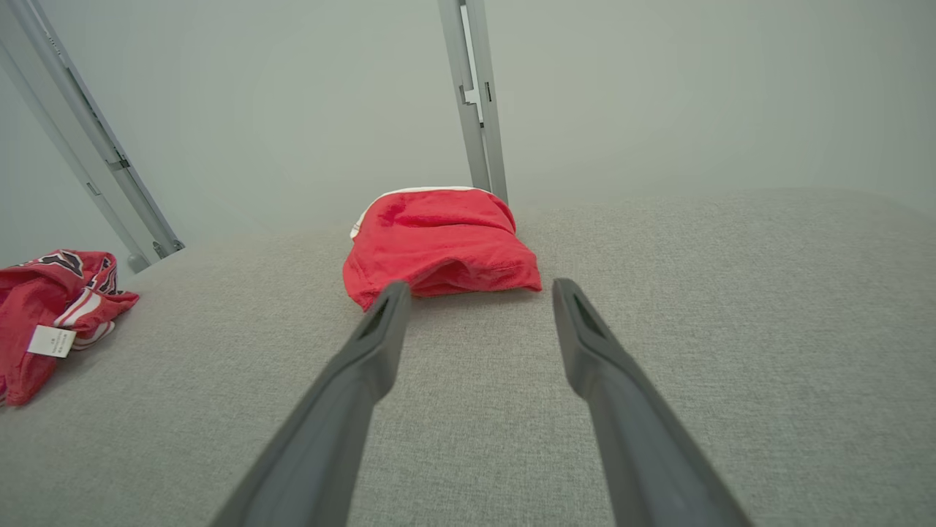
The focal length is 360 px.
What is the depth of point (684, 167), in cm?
68.8
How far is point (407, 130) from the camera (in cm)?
77.7
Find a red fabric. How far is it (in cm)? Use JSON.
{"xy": [436, 240], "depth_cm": 31.9}
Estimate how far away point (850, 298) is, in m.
0.25
